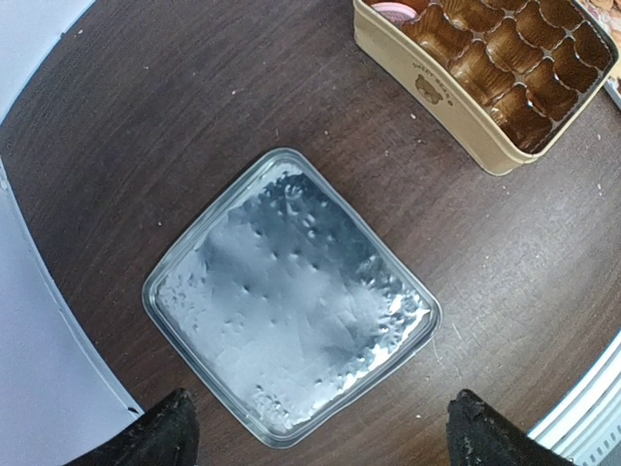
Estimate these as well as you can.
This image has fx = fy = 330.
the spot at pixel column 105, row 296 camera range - 26.8 cm
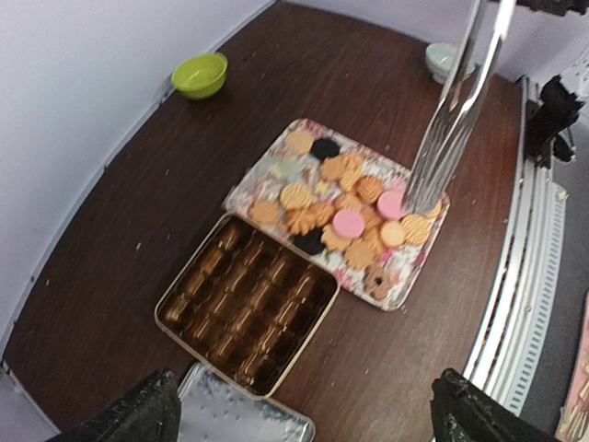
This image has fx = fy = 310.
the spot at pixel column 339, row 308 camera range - 41.3 cm
